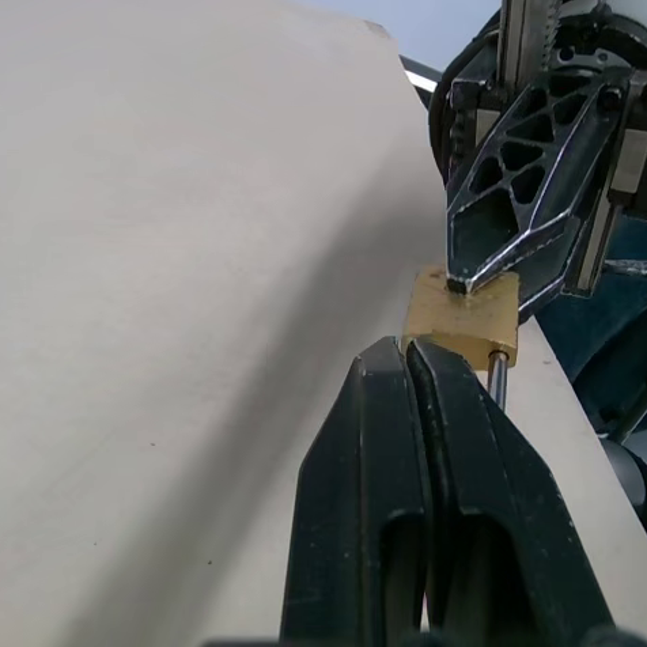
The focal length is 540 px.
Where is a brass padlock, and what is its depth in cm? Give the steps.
Position in the image: (460, 317)
Edges: (406, 315), (518, 323)
Size in the image = sqrt((518 - 406)**2 + (323 - 315)**2) = 112 px
Physical size ~ 2.2 cm
Depth = focal length * physical size / size in the image = 540 * 2.2 / 112 = 10.6 cm
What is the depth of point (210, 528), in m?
0.177
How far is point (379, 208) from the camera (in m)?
0.346
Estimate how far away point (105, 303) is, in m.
0.222
